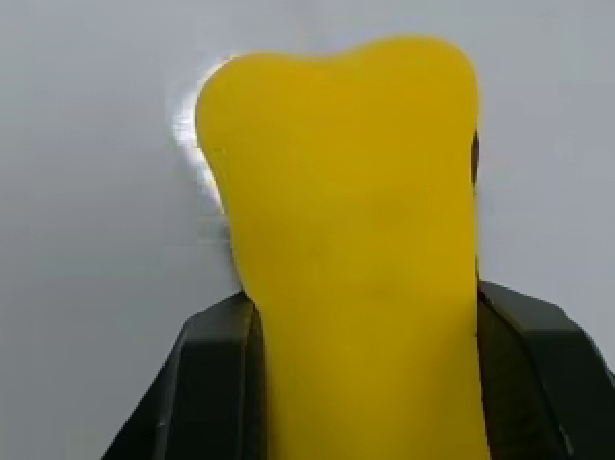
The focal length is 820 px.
[request] Tell me which of pixel (461, 247) and pixel (75, 288) sits nearer to the lens.
[reply] Pixel (461, 247)
[request] For this image, determine the depth of the eraser at (356, 311). In mm, please. Roughly is fine.
[reply] 94 millimetres
[request] Which would the camera see as farther away: pixel (330, 21) or pixel (387, 204)?
[reply] Pixel (330, 21)
